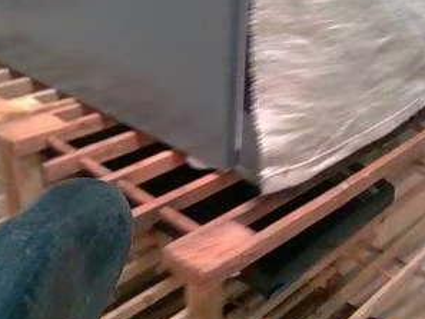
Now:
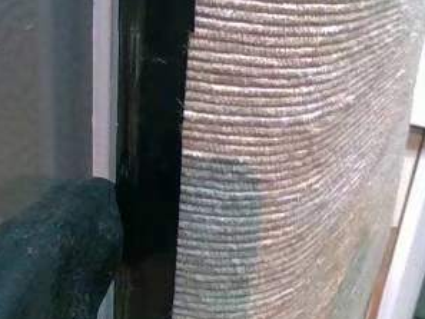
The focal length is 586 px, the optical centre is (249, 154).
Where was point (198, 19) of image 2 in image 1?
out of view
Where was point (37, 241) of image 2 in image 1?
on the gripper
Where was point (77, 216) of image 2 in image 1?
on the gripper
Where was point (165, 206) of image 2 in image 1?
out of view
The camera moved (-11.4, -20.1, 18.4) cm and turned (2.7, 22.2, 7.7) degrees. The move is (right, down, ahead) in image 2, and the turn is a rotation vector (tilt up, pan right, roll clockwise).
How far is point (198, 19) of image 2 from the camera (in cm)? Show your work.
Same point in image 1: out of view, so can't triangulate
Depth ≈ 9.2 cm
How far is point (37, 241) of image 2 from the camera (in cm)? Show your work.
Same point in image 1: it moves with the camera, so can't triangulate
Depth ≈ 7.2 cm
